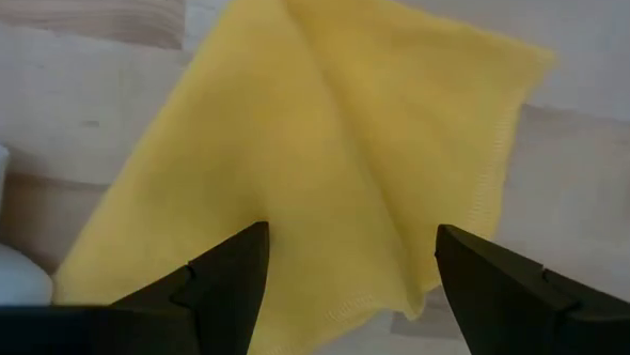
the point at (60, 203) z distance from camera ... 113 millimeters
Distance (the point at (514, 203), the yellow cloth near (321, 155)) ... 71 millimeters
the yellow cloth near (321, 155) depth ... 110 millimeters
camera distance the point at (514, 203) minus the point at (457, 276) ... 31 millimeters
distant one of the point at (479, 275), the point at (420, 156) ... the point at (420, 156)
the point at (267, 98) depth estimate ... 107 millimeters
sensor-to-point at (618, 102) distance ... 116 millimeters
